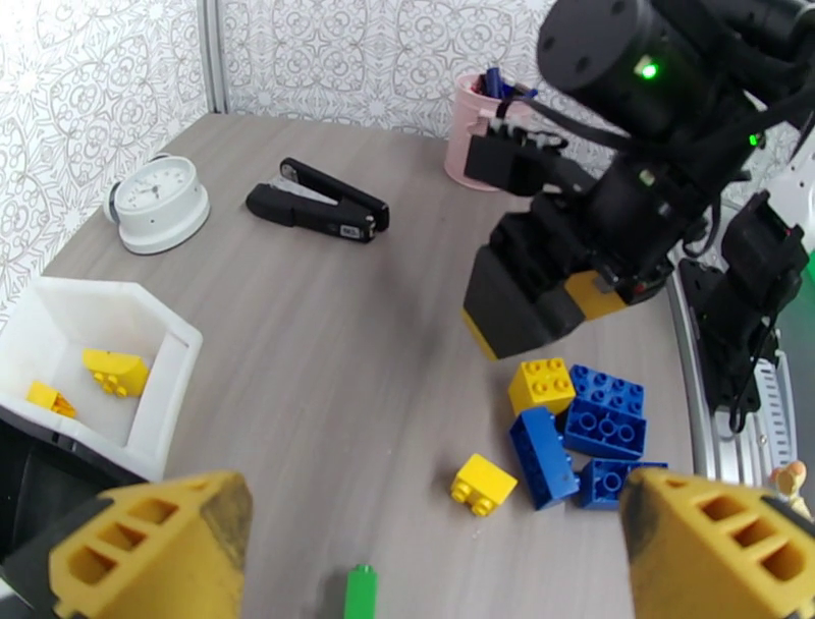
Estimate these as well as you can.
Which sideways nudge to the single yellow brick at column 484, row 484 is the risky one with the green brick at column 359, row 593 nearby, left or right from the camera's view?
left
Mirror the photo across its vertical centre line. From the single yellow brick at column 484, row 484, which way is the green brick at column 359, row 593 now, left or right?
right
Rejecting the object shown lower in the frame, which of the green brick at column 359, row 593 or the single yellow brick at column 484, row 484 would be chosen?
the single yellow brick
